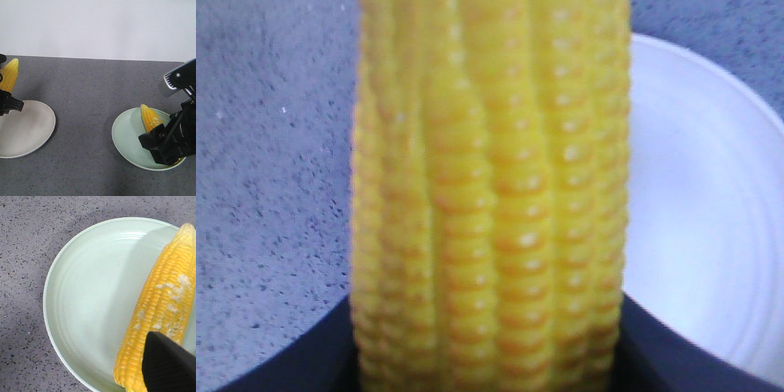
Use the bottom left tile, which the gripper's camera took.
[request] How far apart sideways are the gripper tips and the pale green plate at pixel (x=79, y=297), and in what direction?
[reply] 2.1 centimeters right.
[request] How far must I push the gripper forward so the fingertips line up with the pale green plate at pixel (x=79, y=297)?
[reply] 16.4 centimeters.
